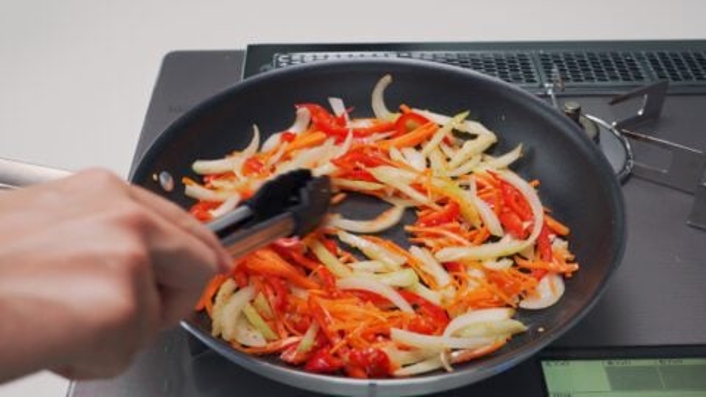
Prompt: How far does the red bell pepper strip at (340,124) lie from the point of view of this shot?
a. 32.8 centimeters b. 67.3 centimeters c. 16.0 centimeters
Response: b

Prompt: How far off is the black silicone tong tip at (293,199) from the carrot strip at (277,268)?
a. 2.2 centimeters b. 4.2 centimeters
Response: b

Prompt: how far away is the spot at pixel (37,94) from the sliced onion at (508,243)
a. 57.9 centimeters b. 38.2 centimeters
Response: b

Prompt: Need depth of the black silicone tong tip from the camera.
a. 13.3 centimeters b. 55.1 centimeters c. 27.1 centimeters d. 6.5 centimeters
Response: b

